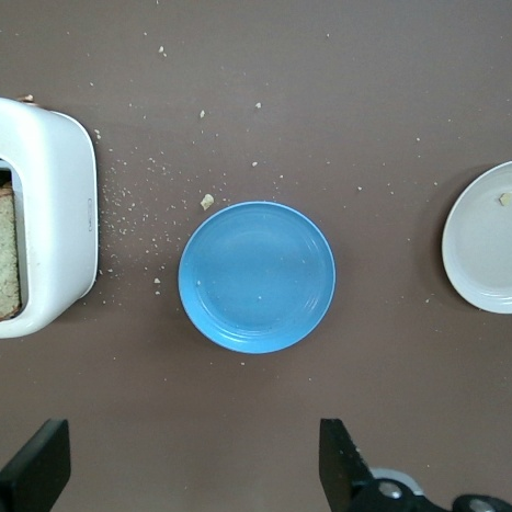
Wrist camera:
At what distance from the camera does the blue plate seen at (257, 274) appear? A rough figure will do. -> I'd say 55 centimetres.
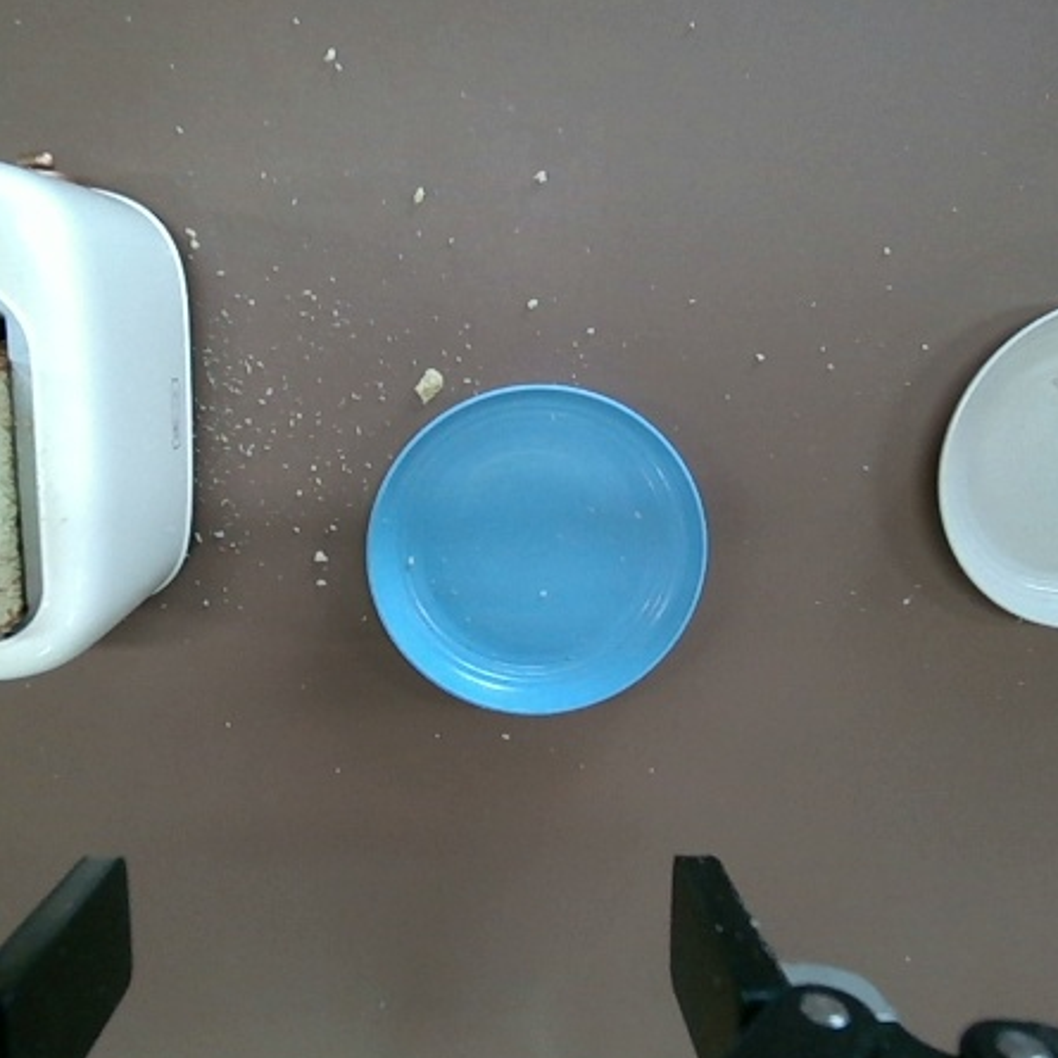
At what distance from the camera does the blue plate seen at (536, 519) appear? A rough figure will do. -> I'd say 55 centimetres.
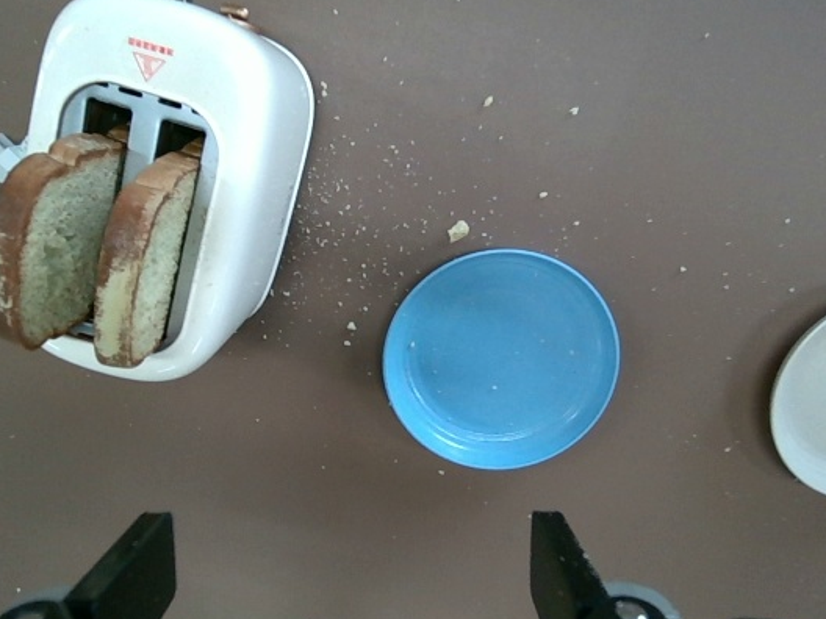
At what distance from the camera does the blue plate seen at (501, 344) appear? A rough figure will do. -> I'd say 53 centimetres.
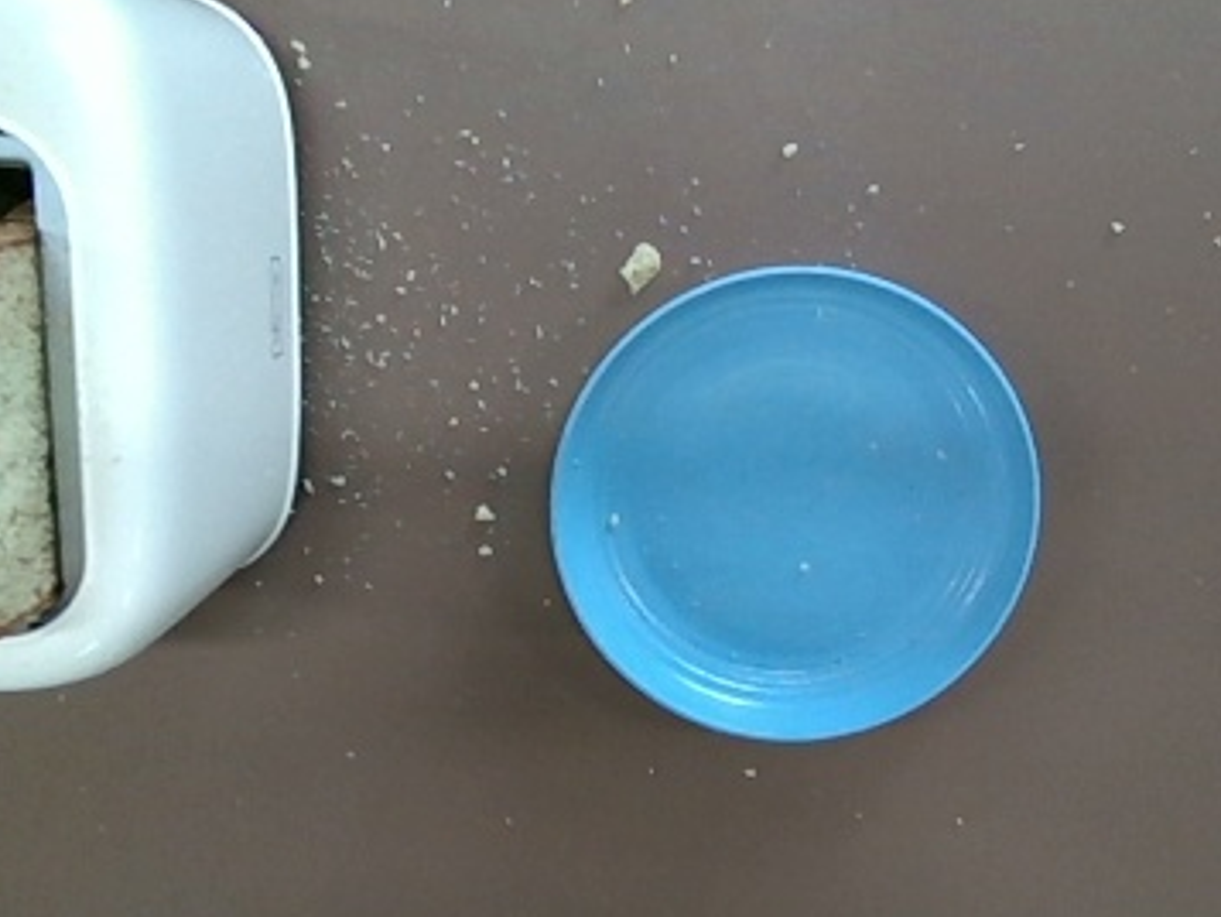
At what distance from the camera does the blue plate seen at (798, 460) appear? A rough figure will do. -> I'd say 55 centimetres.
